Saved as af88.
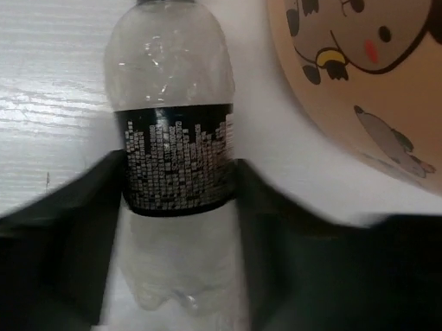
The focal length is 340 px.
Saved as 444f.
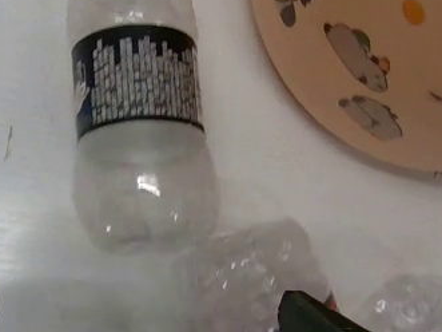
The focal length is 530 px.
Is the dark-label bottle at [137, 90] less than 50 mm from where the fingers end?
No
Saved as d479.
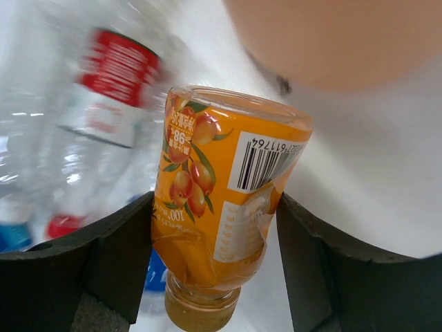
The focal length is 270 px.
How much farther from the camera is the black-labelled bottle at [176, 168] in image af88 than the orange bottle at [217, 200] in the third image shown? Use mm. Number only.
25
